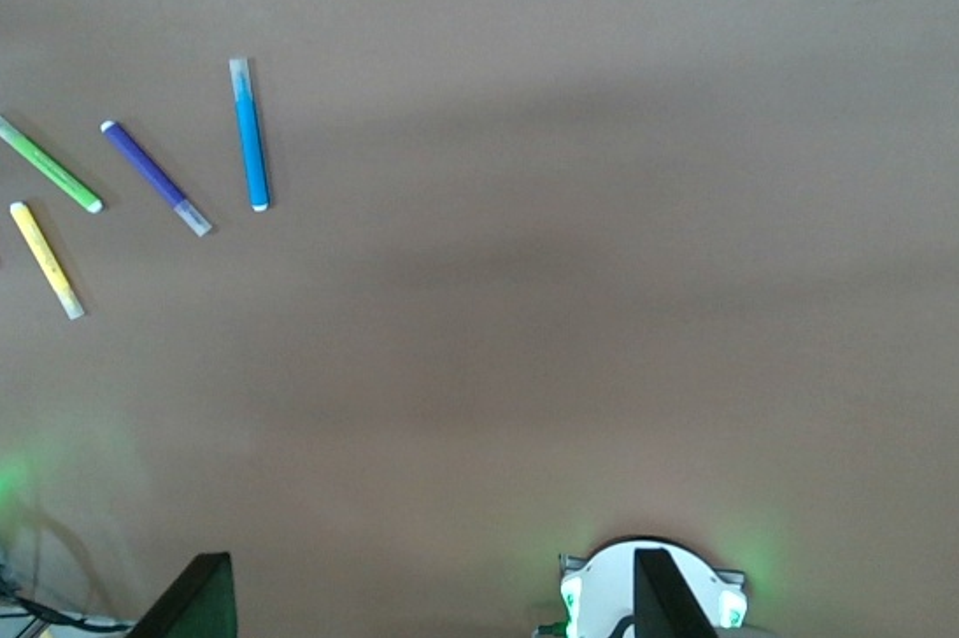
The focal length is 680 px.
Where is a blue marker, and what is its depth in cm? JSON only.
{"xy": [111, 128], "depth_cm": 62.2}
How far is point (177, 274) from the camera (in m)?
0.689
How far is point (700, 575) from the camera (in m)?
0.669
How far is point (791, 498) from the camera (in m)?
0.623
